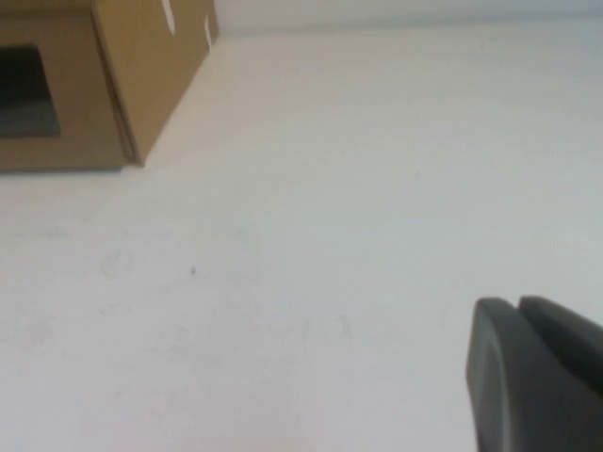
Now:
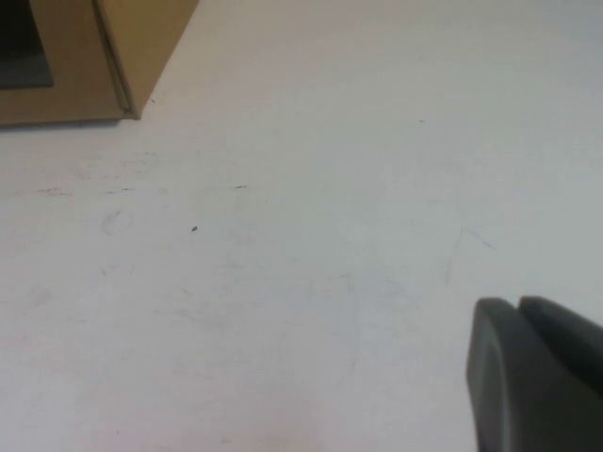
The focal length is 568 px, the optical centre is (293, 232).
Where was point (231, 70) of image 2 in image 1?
[232, 123]
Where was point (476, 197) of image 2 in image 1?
[466, 246]
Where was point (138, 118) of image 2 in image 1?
[142, 165]
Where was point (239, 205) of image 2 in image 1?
[237, 250]
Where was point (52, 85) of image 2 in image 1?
[60, 133]
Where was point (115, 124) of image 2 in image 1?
[118, 171]
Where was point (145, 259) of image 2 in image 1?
[143, 300]
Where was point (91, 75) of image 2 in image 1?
[98, 125]
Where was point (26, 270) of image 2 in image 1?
[26, 309]
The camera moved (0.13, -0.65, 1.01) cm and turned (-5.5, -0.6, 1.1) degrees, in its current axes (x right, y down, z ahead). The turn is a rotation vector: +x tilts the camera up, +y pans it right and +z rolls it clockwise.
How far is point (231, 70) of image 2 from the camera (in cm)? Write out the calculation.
Match in image 1: (232, 123)
Lens distortion: small
With the camera's turn undone = (232, 123) rotated by (5.5, 0.6, -1.1) degrees = (234, 67)
Shift in x = 234 - 231 = 3 px, too small to triangulate
Depth by eye ≈ 49.8 cm
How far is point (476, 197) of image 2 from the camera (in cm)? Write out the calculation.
Match in image 1: (466, 246)
Lens distortion: small
With the camera's turn undone = (466, 246) rotated by (5.5, 0.6, -1.1) degrees = (473, 188)
Shift in y = 188 - 197 = -9 px, too small to triangulate
Depth by eye ≈ 34.3 cm
